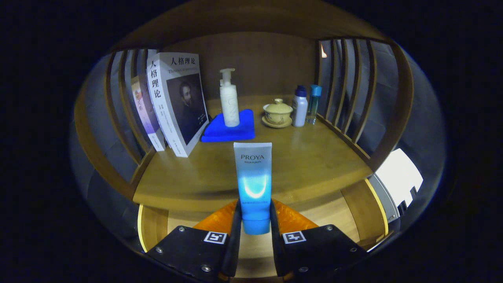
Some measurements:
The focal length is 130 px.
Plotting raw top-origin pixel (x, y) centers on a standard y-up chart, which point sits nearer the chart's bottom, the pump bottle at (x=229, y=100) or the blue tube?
the pump bottle
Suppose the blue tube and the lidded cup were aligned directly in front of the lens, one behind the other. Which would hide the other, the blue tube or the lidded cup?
the blue tube
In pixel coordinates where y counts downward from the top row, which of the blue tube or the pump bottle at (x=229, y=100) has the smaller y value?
the pump bottle
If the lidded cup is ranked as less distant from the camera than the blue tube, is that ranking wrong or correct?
wrong
